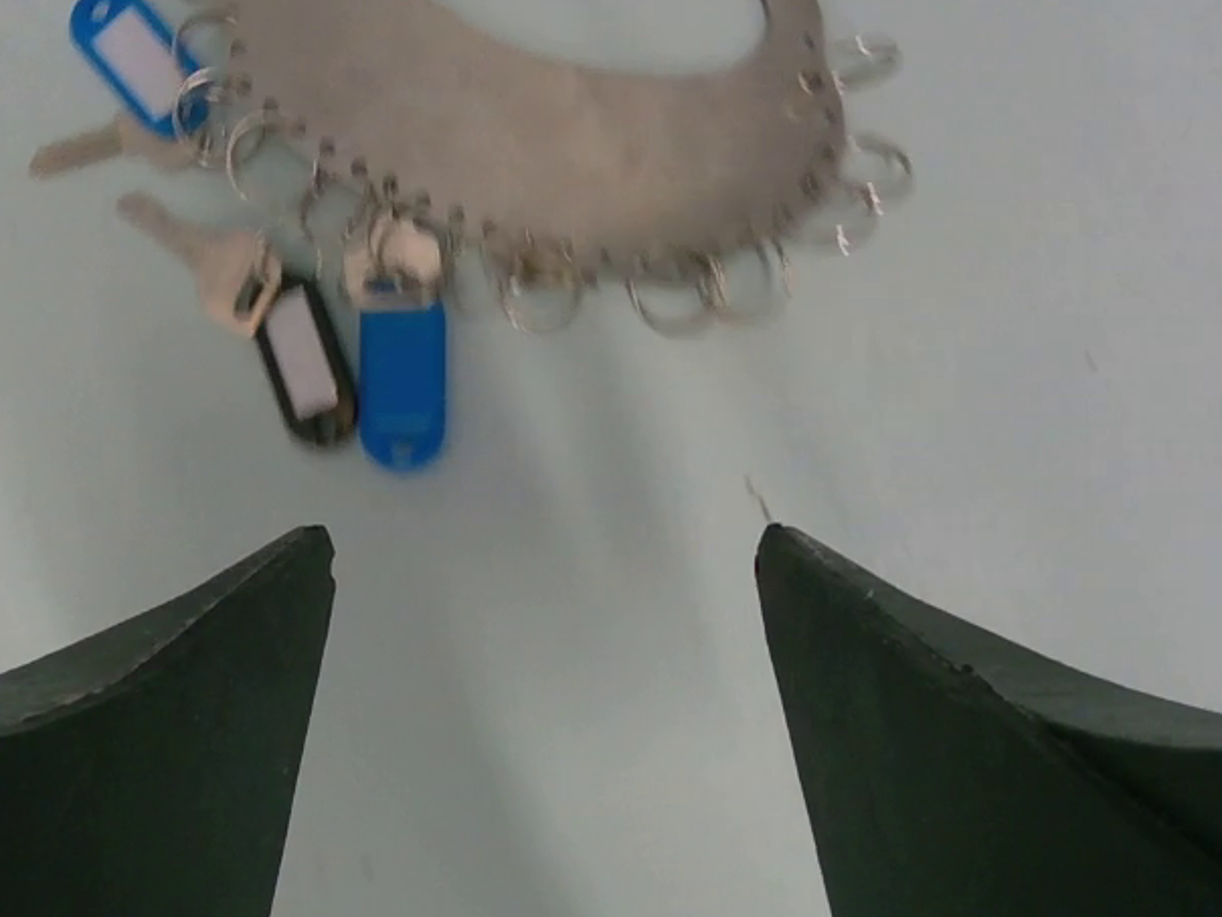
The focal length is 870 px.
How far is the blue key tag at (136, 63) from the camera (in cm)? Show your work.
True size ≈ 2.2 cm
Endpoints: (110, 85), (173, 34)
Size in the image = √((173 - 110)² + (85 - 34)²) = 81 px
Distance = focal length × true size / size in the image = 870 × 2.2 / 81 = 23.6 cm
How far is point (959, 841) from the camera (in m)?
0.078
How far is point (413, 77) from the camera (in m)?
0.226
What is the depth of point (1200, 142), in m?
0.208
